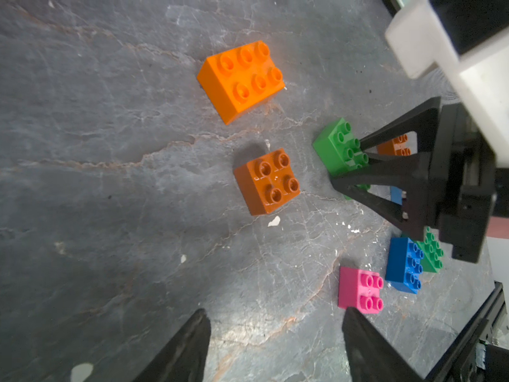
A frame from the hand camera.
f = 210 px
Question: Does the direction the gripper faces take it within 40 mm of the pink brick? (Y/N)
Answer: N

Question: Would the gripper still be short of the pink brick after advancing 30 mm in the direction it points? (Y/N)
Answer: Y

